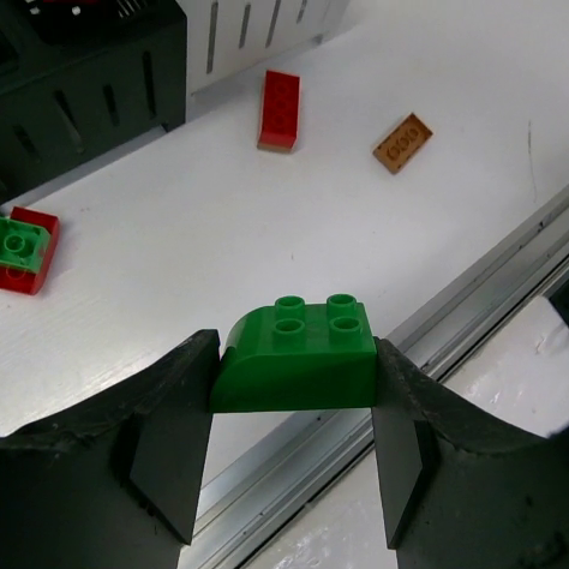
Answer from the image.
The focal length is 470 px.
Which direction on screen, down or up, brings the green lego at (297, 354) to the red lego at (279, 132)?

up

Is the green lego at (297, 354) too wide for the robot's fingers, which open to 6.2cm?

nope

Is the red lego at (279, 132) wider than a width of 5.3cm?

nope

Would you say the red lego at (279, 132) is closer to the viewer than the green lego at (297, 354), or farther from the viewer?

farther

